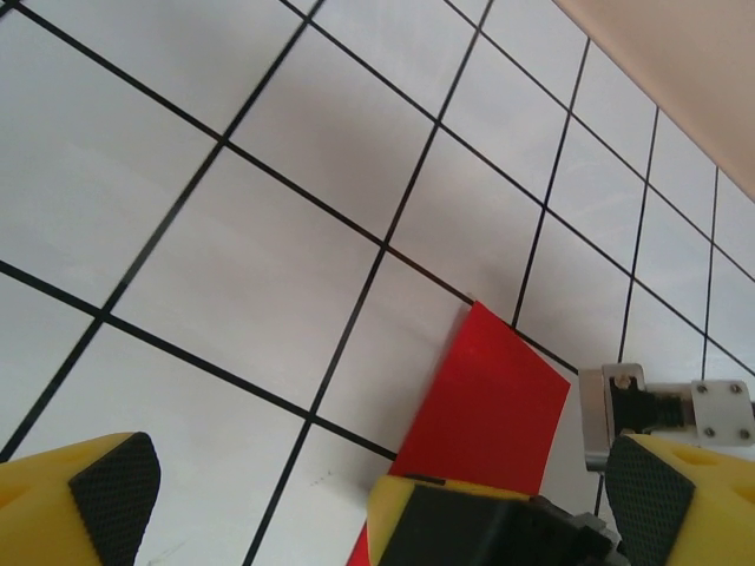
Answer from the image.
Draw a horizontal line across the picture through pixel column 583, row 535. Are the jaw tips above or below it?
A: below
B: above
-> B
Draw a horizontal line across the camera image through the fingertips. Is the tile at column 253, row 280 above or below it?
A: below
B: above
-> B
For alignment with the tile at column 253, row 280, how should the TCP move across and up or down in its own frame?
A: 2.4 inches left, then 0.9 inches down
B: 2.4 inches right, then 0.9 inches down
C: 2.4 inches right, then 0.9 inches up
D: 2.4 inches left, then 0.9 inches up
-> A
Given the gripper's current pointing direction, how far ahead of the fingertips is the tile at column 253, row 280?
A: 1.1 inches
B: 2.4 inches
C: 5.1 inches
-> C
